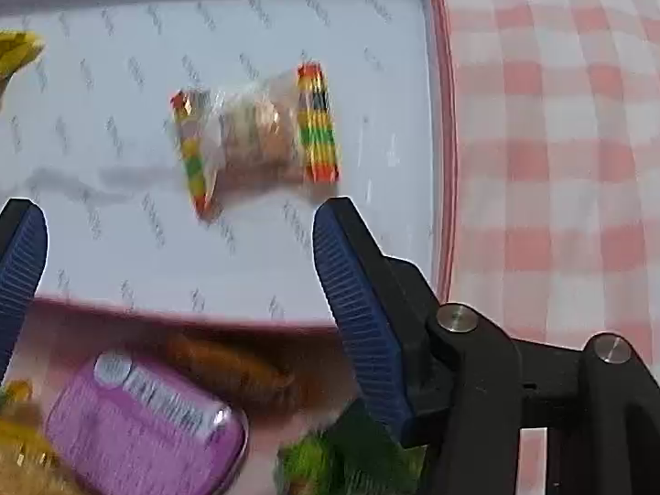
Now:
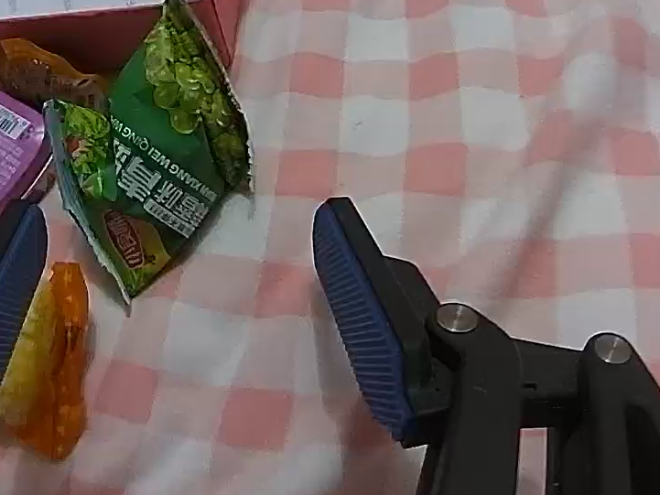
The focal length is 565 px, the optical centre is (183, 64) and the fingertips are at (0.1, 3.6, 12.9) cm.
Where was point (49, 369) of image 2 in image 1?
out of view
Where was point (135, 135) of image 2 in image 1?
[372, 483]
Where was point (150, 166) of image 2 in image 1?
out of view
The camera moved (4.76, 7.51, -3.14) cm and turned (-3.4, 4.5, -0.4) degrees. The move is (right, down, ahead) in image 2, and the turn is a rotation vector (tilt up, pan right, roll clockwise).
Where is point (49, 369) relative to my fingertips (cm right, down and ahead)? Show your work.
Match in image 1: out of view, so can't triangulate
Estimated depth: about 12.3 cm
Right of the camera: about -3.3 cm
Down from the camera: about 7.6 cm
Offset = (right, down, depth) - fingertips = (-3.3, 7.6, 12.3) - (0.1, 3.6, 12.9) = (-3.4, 4.0, -0.6) cm
Would closing now pinch that exact spot? no
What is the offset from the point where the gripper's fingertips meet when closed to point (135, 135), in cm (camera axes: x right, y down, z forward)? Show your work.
Match in image 1: (372, 483)
Lens distortion: too large to triangulate
Estimated depth: about 14.0 cm
Right of the camera = (x - centre x) * depth / focal length = (135 - 183) * 14.0 / 565 = -1.2 cm
Down from the camera = (y - centre y) * depth / focal length = (135 - 64) * 14.0 / 565 = 1.8 cm
Offset = (right, down, depth) - fingertips = (-1.2, 1.8, 14.0) - (0.1, 3.6, 12.9) = (-1.3, -1.8, 1.1) cm
Would closing now pinch that exact spot? no
